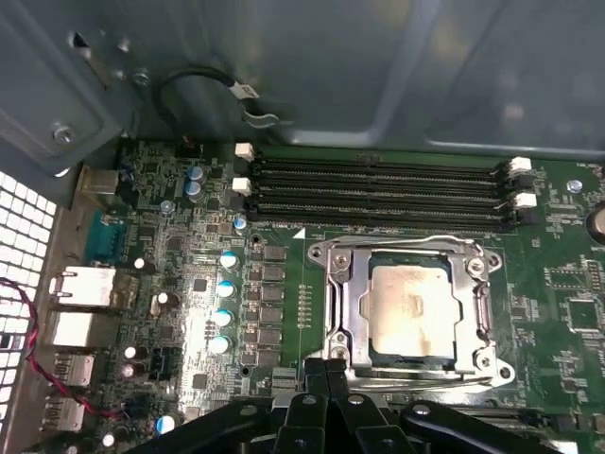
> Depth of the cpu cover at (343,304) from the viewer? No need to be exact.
Relative to the camera, the cpu cover at (343,304) sits at a depth of 7 in.
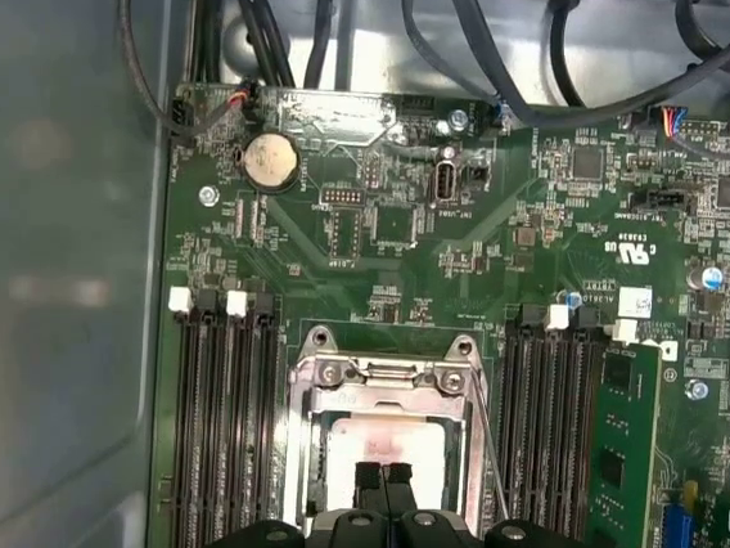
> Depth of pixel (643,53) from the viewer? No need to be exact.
Relative to the camera, pixel (643,53) sits at a depth of 9 in.
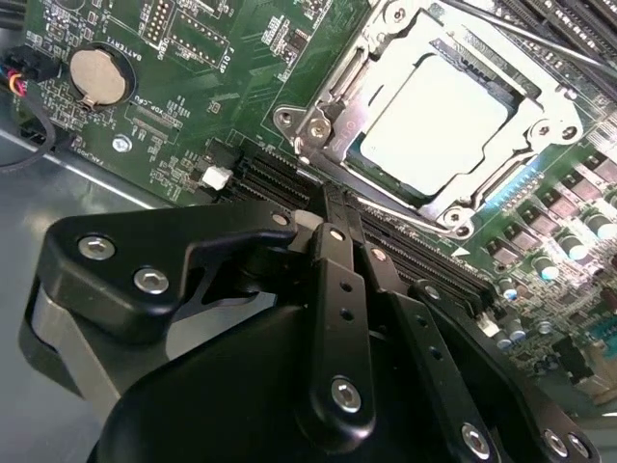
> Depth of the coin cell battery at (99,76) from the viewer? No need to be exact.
Relative to the camera, the coin cell battery at (99,76) sits at a depth of 5 in.
